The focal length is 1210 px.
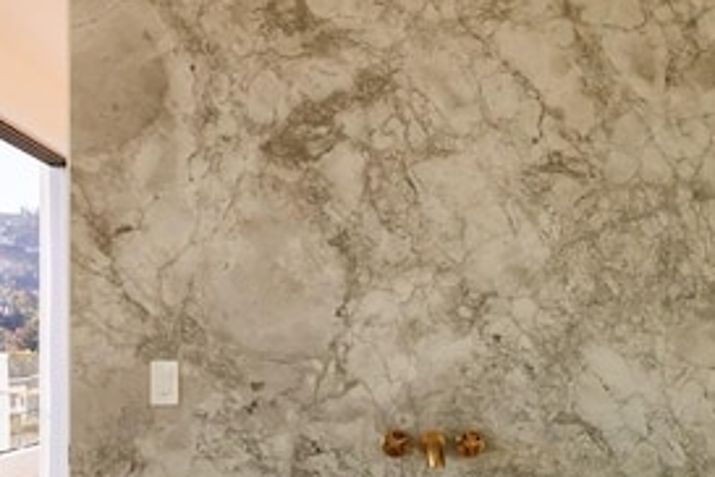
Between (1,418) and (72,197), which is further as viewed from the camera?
(1,418)

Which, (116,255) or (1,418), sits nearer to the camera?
(116,255)

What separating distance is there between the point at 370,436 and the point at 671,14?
1406 mm

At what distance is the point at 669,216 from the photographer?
3254 mm

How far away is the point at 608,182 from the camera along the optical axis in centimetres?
327

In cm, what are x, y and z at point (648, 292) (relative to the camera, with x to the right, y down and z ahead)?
(79, 14, 324)

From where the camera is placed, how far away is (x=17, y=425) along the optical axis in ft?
25.8

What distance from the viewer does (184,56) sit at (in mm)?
3351

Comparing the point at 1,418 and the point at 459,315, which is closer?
the point at 459,315

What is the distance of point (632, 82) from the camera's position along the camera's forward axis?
3.29 metres

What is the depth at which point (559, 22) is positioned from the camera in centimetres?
332

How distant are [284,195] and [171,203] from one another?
30 cm

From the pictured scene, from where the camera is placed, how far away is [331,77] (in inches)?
131

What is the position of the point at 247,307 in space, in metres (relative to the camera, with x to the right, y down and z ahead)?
(-0.29, 0.19, 3.28)

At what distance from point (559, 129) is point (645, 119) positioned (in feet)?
0.78

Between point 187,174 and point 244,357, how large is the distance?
20.3 inches

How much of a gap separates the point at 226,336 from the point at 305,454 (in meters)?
0.38

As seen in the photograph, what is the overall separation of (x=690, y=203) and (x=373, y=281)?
0.89m

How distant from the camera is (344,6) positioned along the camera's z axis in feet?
11.0

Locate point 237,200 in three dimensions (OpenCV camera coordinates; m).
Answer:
(-0.32, -0.10, 3.31)

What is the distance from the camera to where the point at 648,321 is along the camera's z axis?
3.23m
